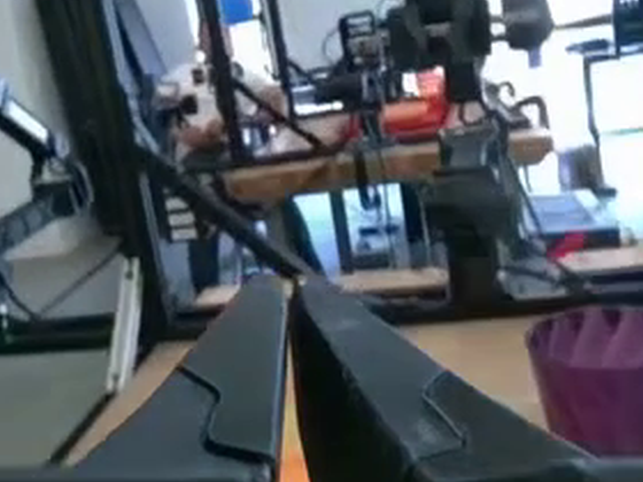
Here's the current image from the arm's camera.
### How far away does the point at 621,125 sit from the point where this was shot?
4811 mm.

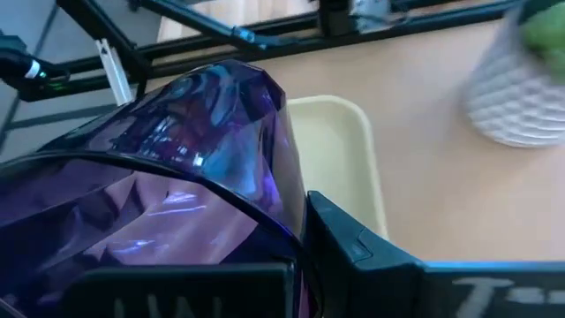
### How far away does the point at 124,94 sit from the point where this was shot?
508 mm.

